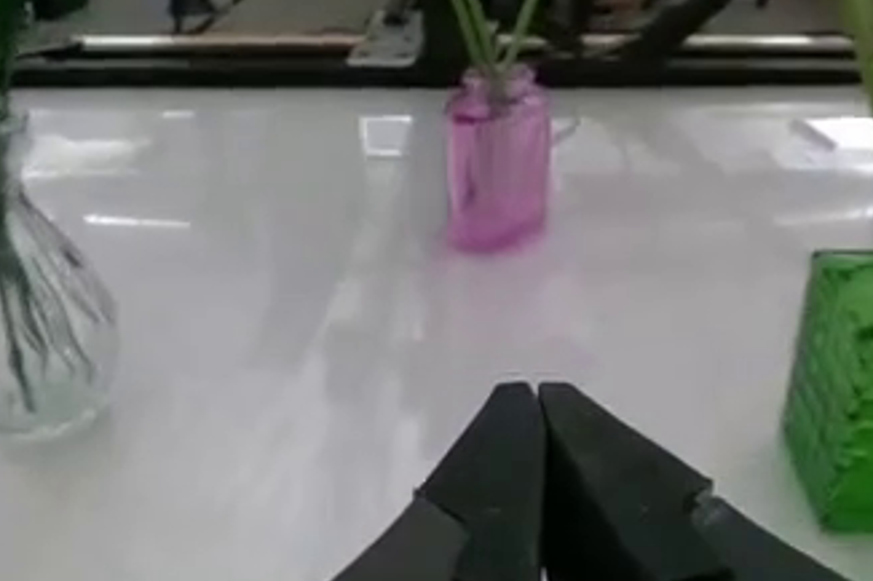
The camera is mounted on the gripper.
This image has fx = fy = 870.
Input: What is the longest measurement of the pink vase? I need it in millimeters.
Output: 74 millimeters
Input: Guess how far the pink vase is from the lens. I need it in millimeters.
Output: 407 millimeters
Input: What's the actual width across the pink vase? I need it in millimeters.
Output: 50 millimeters
